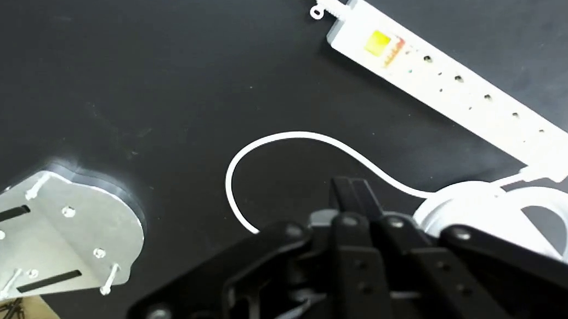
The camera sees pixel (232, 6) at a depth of 15.8 inches.
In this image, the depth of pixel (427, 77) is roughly 16.3 inches.
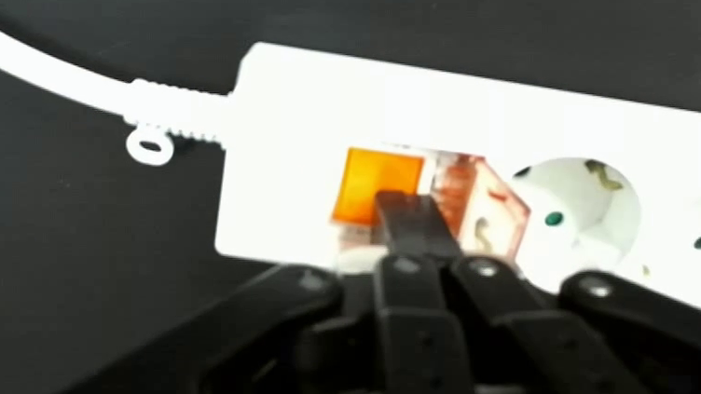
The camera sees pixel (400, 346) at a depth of 3.9 inches.
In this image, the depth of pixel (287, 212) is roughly 7.1 inches.
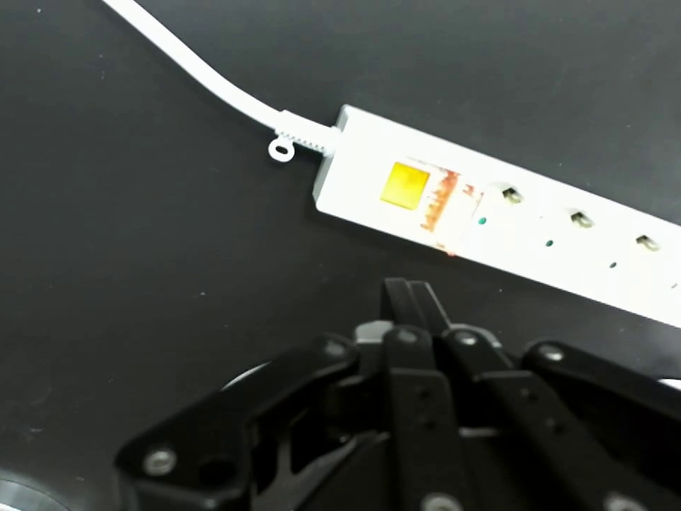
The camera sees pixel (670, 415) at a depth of 4.0 inches.
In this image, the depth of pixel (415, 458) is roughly 3.1 inches.
